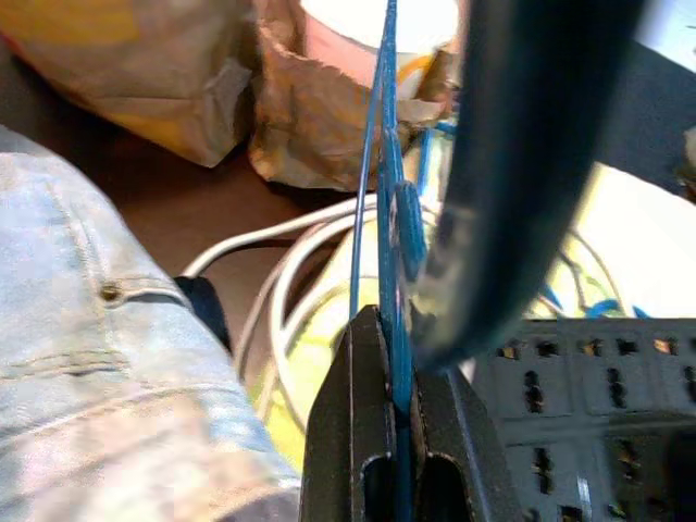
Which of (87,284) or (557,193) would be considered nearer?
(557,193)

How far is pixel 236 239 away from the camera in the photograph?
0.270m

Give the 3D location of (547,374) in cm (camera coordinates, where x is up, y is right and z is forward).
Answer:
(-4.9, 8.1, 18.1)

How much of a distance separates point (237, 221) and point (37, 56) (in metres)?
0.138

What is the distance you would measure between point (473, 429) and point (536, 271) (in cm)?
2.7

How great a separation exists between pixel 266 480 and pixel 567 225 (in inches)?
4.06

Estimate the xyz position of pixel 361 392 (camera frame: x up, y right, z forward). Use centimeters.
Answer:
(-2.3, 0.2, 7.4)

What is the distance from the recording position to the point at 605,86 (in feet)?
0.164

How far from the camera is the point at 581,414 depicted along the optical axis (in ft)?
0.581

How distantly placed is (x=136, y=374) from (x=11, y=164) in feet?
0.405

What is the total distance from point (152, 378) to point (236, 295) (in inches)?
4.68

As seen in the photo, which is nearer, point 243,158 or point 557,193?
point 557,193

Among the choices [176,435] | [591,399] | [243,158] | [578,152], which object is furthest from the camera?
[243,158]

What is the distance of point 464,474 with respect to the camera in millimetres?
61

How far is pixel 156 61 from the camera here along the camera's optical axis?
236 millimetres

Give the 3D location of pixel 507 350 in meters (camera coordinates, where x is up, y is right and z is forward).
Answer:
(-0.040, 0.065, 0.183)

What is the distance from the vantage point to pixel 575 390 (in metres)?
0.180

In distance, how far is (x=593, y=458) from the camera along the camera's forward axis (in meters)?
0.172

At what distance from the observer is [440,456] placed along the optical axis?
6.3 cm

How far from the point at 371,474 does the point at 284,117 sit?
23.3 centimetres

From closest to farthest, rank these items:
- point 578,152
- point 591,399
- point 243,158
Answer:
point 578,152, point 591,399, point 243,158

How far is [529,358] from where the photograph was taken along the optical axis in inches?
7.20

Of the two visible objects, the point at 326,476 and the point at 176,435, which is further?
the point at 176,435
